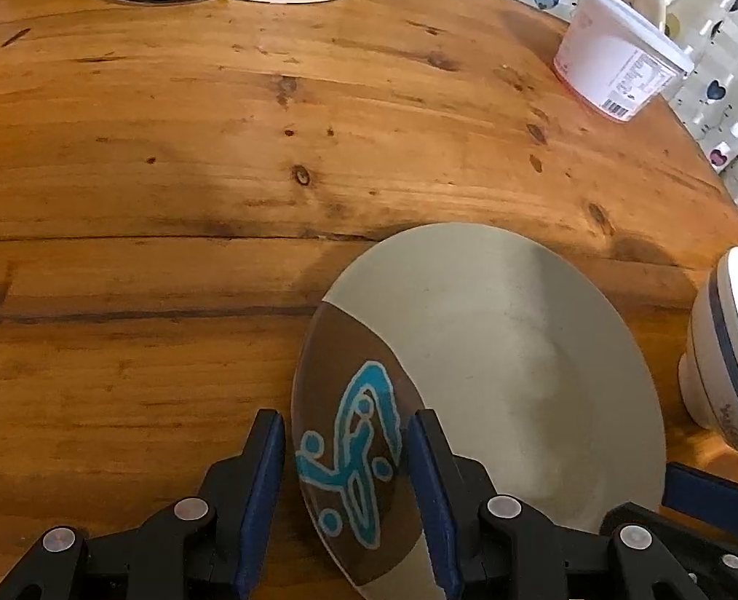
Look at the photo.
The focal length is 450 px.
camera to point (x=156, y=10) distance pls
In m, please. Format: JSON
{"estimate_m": 0.216}
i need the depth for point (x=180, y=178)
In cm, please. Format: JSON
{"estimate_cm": 16.0}
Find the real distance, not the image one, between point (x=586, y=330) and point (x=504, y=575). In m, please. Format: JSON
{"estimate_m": 0.128}
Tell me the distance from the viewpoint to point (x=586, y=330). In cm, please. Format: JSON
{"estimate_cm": 16.8}
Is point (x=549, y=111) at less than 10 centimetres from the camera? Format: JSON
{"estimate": false}
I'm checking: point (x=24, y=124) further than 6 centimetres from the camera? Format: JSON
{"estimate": true}
